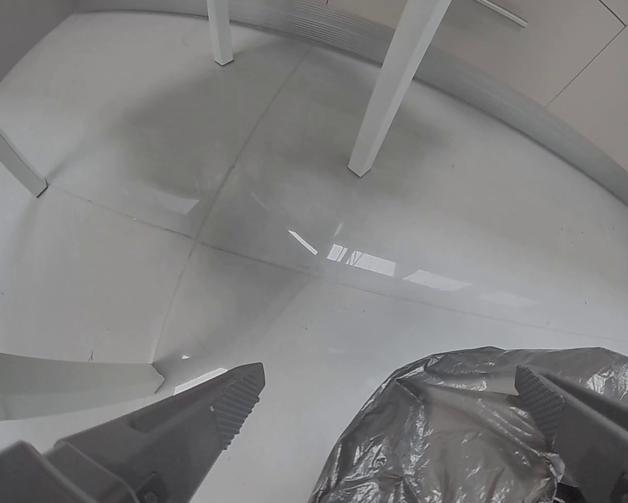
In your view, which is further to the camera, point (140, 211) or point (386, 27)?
point (386, 27)

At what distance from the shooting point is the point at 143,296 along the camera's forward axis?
0.29 meters

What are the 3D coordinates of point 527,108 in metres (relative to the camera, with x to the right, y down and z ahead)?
(0.443, -0.314, 0.405)

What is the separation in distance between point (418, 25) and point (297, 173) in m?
0.24

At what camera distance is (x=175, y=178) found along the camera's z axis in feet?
1.13

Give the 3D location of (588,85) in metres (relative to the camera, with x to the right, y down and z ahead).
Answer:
(0.469, -0.304, 0.257)

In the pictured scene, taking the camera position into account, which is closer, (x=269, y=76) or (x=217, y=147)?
(x=217, y=147)

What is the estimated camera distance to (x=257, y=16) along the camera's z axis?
449 mm

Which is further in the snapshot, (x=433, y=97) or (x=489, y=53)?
(x=433, y=97)

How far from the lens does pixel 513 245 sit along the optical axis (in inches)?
14.23

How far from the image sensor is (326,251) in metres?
0.33

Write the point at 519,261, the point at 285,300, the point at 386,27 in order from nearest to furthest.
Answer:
1. the point at 285,300
2. the point at 519,261
3. the point at 386,27

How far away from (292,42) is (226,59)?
147 mm

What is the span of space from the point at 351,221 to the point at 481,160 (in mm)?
302

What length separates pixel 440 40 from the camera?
1.104ft

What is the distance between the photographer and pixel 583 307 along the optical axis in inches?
13.18

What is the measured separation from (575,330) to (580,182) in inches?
16.36

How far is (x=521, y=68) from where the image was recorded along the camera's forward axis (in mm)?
307

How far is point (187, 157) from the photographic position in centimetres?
35.6

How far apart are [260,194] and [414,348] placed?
273 mm

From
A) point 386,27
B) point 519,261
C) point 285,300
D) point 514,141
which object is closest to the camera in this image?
point 285,300

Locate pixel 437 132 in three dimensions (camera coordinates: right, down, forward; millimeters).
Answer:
(218, -220, 425)

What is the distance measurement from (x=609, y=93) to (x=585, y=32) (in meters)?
0.14
